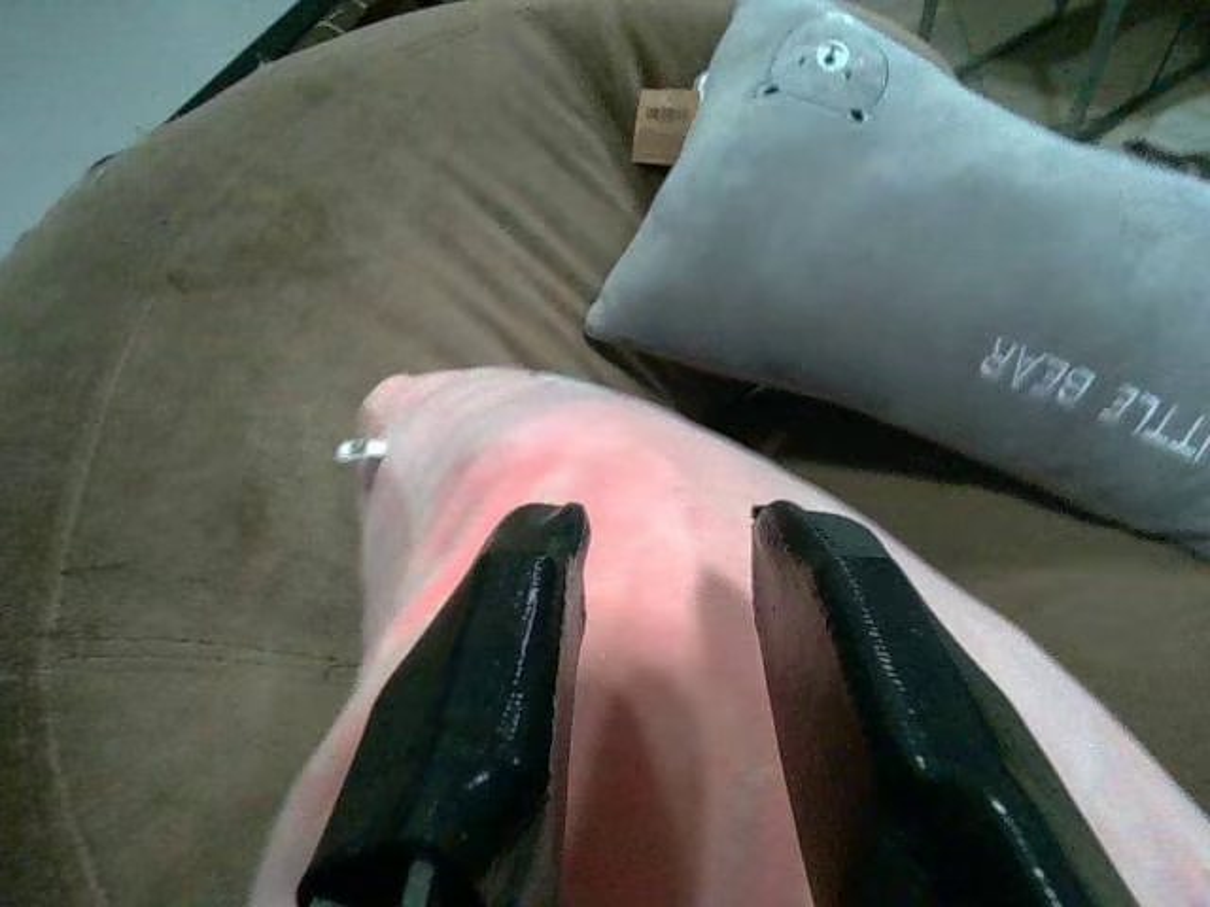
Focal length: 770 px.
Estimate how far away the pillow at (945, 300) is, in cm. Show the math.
Real span ≈ 18.4 cm
Opposite edges: (901, 426), (1011, 114)
Span in the image = √((1011 - 901)² + (426 - 114)²) = 331 px
Depth = focal length × real span / span in the image = 770 × 18.4 / 331 = 42.8 cm
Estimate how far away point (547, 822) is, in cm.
6.1
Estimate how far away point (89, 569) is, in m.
0.27
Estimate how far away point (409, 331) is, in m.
0.39
